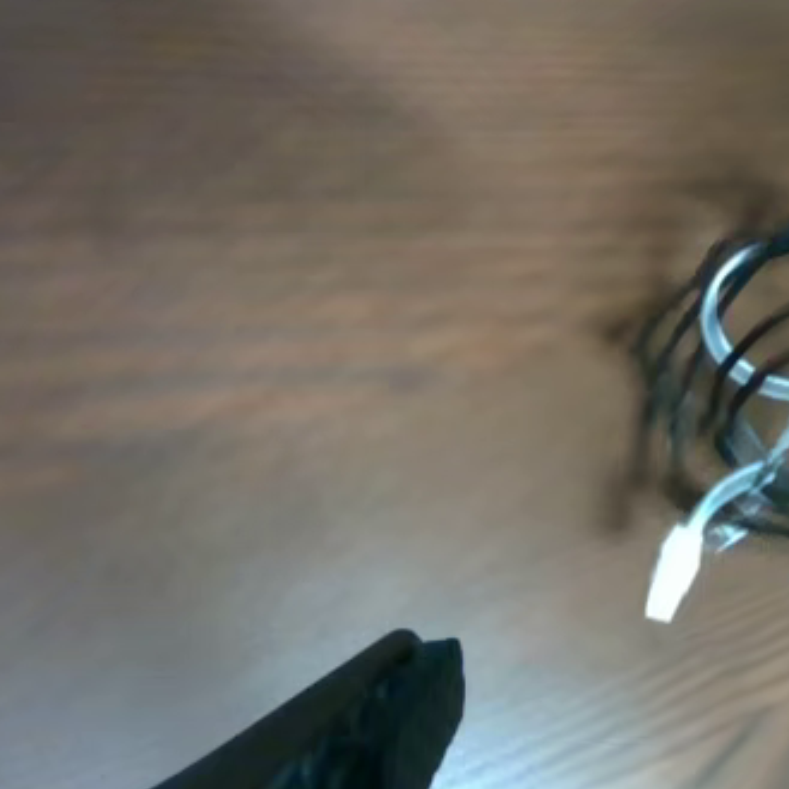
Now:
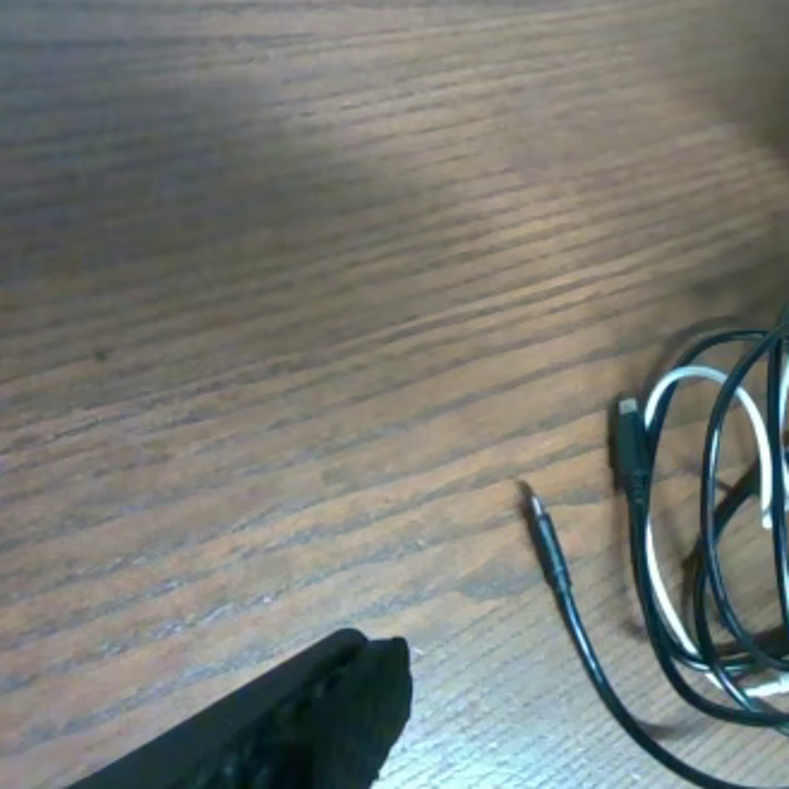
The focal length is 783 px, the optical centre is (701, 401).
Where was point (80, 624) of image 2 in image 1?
[331, 265]
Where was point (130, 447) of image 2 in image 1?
[377, 155]
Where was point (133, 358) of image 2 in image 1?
[387, 93]
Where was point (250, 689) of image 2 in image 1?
on the gripper
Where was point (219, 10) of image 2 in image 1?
out of view
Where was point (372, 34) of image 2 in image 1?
out of view
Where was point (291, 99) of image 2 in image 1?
out of view
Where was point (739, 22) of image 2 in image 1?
out of view
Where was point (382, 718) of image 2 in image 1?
on the gripper
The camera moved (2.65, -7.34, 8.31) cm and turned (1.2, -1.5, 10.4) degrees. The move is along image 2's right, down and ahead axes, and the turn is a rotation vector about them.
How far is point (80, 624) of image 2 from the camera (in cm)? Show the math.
In image 1: (331, 265)
Lens distortion: too large to triangulate
Estimated depth: about 19.1 cm
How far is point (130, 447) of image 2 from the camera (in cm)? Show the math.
In image 1: (377, 155)
Lens distortion: small
Without the rotation = (377, 155) rotated by (-1.2, 1.5, -10.4) degrees = (366, 235)
Shift in x = 366 - 130 = 236 px
Pixels from centre = 366 - 701 = -335 px
Depth = (focal length * move right - pixels from centre * move ahead) / shift = (783 * 2.65 - (-335) * 8.31) / 236 = (2074.95 - (-2783.85)) / 236 = 4858.8 / 236 = 20.6 cm
